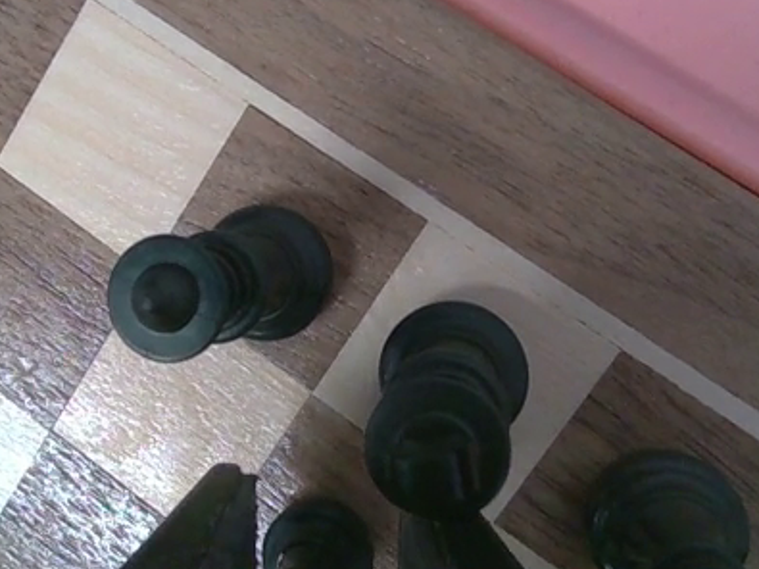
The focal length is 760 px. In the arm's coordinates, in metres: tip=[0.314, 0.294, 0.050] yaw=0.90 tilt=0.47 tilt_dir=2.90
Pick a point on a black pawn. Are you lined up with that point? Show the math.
Black pawn: pixel (310, 562)
Where the gripper would land: (352, 477)
Gap right in the picture: about -0.004 m
Gap up in the picture: about -0.008 m
Picture right, in the arm's axes = (cos(yaw), sin(yaw)) = (cos(0.90), sin(0.90)) = (0.622, 0.783)
Picture up, in the arm's axes = (-sin(yaw), cos(yaw)) = (-0.783, 0.622)
Move = gap right * picture right + gap up * picture up = -0.004 * (0.622, 0.783) + (-0.008) * (-0.783, 0.622) = (0.004, -0.008) m
New position = tip + move = (0.314, 0.294) + (0.004, -0.008) = (0.318, 0.286) m
Distance to move = sqrt(0.004^2 + (-0.008)^2) = 0.009 m
Lined up (within 0.02 m)? 0.009 < 0.02, so yes
